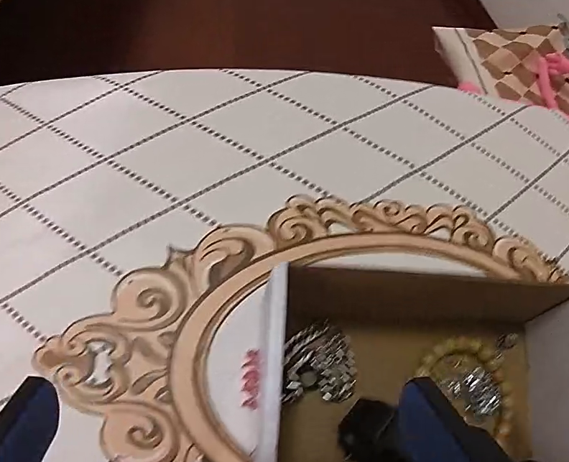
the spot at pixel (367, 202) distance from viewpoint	28.3 centimetres.
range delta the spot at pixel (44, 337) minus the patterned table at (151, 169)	-5.9 centimetres.
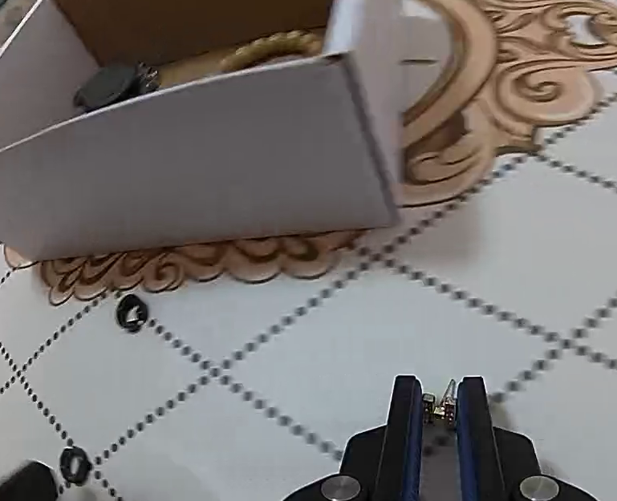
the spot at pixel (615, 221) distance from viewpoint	13.2 centimetres.
